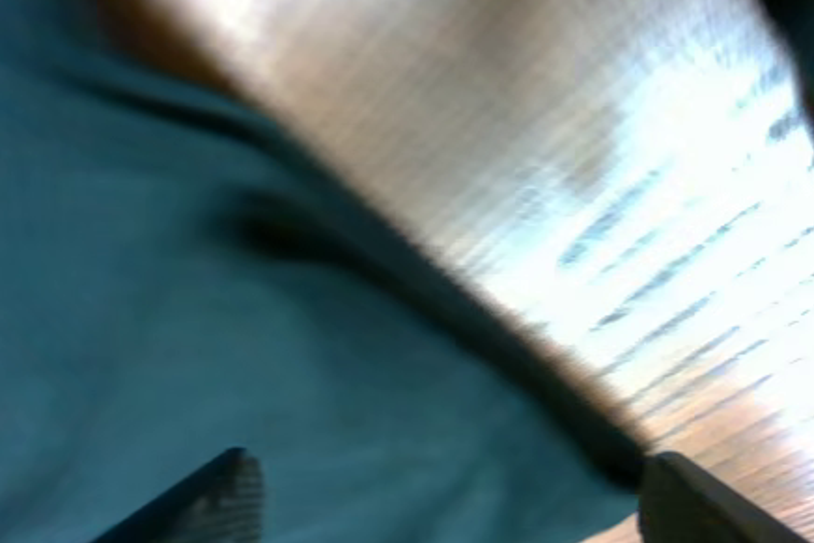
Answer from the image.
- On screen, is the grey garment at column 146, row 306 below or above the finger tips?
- Above.
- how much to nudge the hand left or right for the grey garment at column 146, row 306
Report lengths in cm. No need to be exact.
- Left by 7 centimetres.
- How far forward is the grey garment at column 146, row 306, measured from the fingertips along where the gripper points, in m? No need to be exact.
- 0.05 metres.
